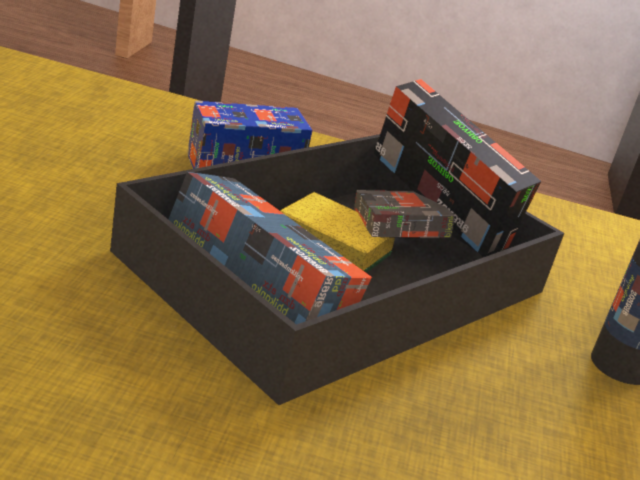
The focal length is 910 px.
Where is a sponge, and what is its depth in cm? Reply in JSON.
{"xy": [340, 230], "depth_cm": 94.4}
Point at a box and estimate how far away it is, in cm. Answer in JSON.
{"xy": [266, 248], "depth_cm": 79.3}
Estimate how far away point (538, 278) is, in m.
0.962
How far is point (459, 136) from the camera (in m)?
0.937
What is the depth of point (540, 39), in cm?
342.9
